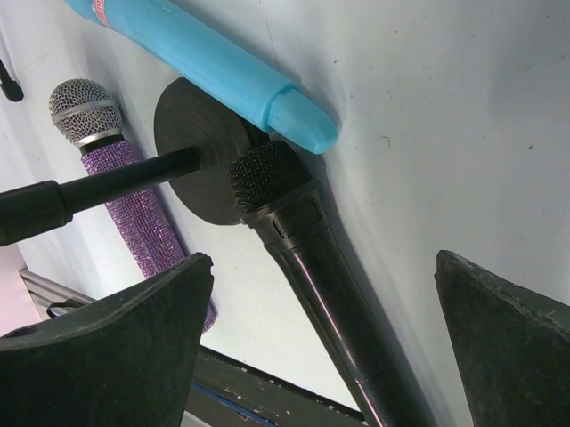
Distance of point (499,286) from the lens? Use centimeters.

Approx. 10 centimeters.

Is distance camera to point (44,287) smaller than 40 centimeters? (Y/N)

N.

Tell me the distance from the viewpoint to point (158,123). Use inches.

Approx. 12 inches.

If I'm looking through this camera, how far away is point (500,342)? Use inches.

Approx. 4 inches.

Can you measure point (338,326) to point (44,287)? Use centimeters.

Approx. 67 centimeters.

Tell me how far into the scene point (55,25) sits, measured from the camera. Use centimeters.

Approx. 37 centimeters.

